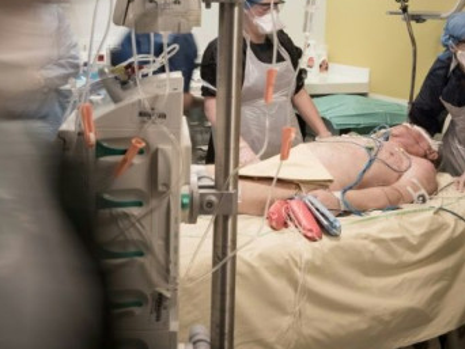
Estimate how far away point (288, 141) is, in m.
1.286
